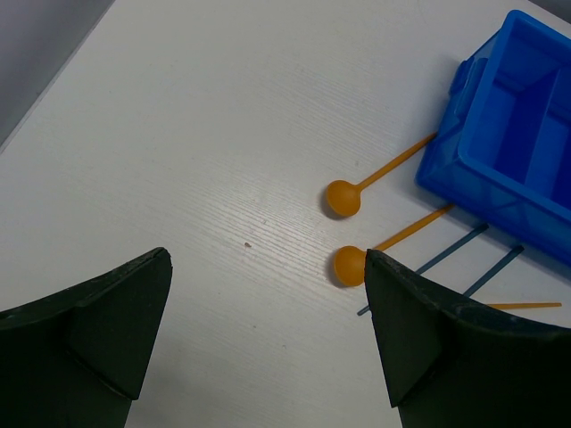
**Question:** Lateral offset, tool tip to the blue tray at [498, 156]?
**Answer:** right by 269 millimetres

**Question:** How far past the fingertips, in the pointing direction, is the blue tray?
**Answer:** 243 millimetres

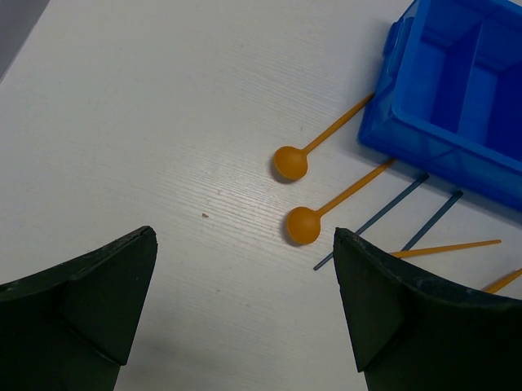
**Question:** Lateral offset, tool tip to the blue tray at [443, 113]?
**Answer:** right by 236 millimetres

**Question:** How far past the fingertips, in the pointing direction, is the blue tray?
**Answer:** 249 millimetres

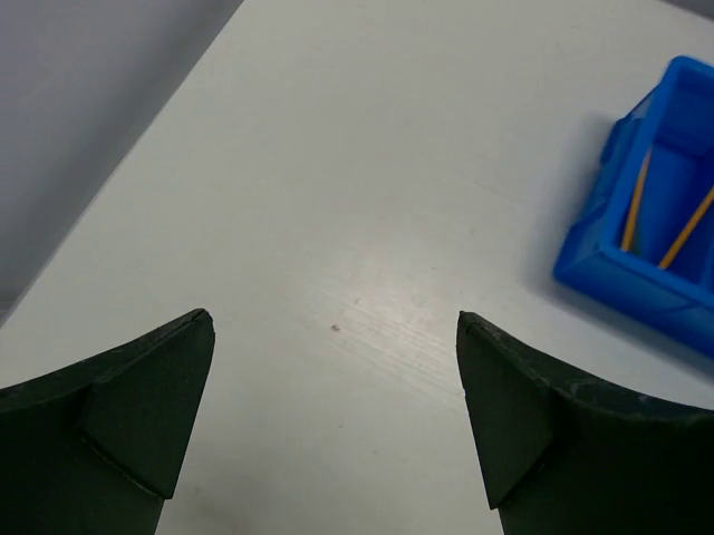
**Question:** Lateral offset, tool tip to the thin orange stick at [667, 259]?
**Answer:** right by 288 millimetres

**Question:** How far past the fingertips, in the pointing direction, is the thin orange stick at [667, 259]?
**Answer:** 173 millimetres

